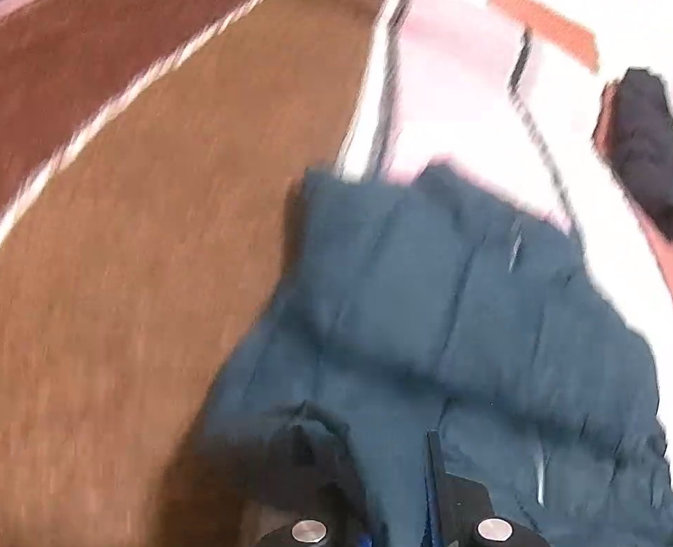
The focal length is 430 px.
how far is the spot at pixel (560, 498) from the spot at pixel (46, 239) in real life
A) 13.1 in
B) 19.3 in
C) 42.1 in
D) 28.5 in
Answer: B)
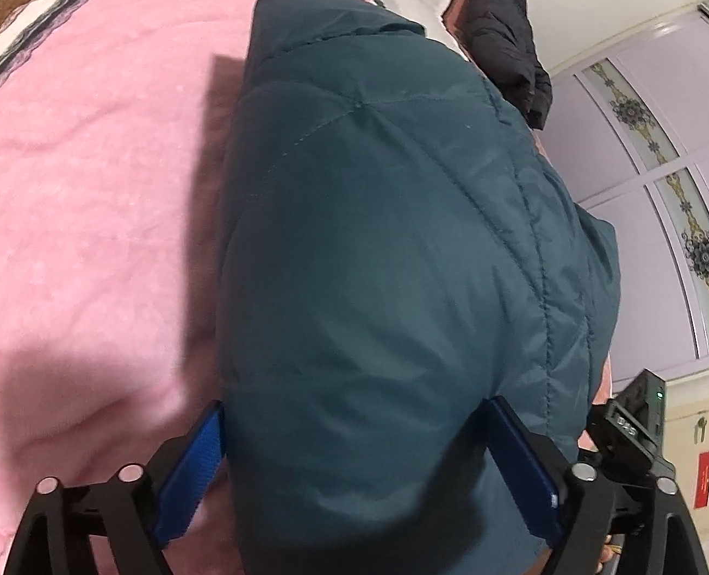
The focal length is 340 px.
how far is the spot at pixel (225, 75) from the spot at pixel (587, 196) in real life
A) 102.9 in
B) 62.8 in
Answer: B)
